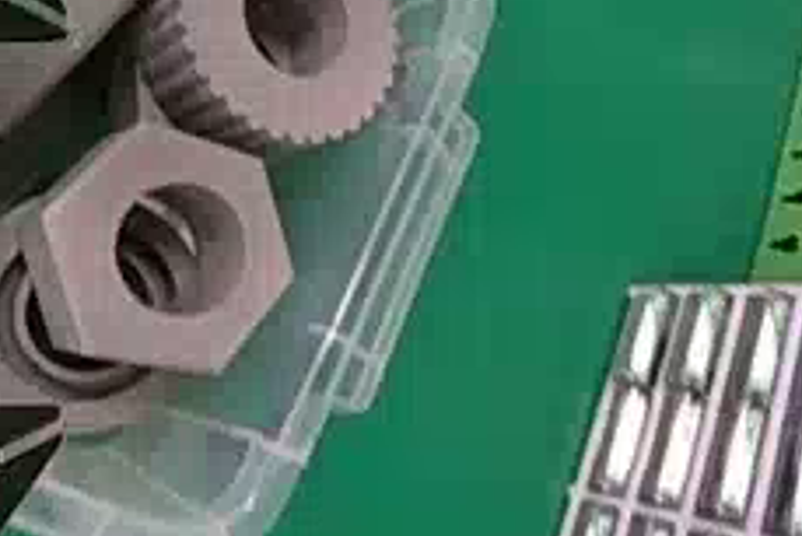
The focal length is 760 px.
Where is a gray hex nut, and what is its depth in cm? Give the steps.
Position in the image: (155, 169)
Endpoints: (141, 361), (175, 129)
Size in the image = sqrt((175 - 141)^2 + (361 - 129)^2) = 234 px
Actual size: about 8.5 cm
Depth = focal length * actual size / size in the image = 760 * 8.5 / 234 = 27.6 cm
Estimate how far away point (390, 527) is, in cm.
45.2
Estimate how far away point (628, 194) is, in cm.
60.4
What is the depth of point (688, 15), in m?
0.671
